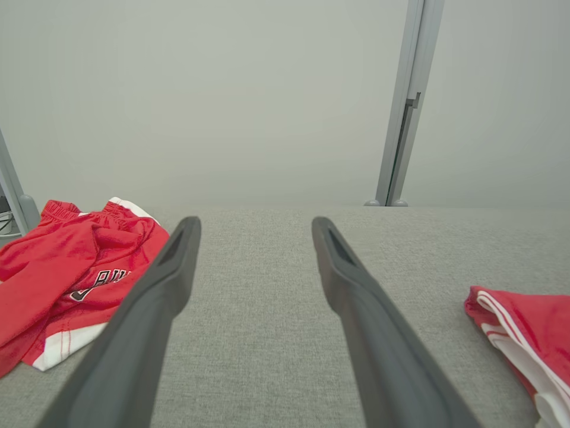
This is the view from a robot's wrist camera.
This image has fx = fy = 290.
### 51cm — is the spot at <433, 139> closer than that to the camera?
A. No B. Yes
A. No

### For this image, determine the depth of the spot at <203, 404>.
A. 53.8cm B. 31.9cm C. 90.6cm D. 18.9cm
D. 18.9cm

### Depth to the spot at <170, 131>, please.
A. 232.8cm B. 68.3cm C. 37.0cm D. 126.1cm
B. 68.3cm

